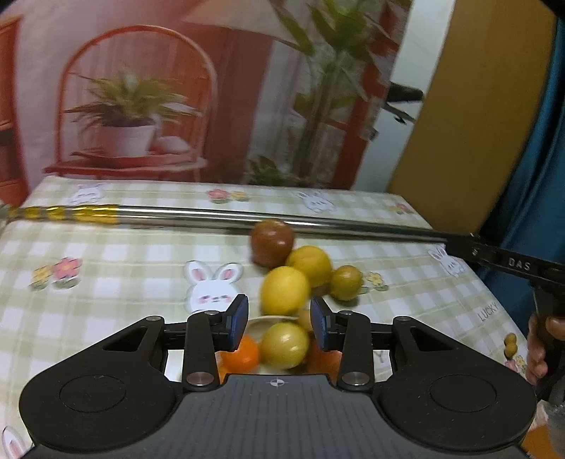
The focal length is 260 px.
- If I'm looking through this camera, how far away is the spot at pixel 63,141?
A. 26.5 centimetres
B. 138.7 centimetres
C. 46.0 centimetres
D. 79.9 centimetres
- C.
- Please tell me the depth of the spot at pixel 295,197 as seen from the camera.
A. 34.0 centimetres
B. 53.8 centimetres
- B.
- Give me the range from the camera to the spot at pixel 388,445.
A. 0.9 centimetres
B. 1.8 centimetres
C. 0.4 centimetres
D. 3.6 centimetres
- D.
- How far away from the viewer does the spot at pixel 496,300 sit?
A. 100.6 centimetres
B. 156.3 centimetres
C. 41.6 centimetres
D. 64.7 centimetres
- C.
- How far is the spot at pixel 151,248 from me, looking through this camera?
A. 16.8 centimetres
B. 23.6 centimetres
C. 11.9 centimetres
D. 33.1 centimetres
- D.
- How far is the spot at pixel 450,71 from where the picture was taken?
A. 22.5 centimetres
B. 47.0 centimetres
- B.
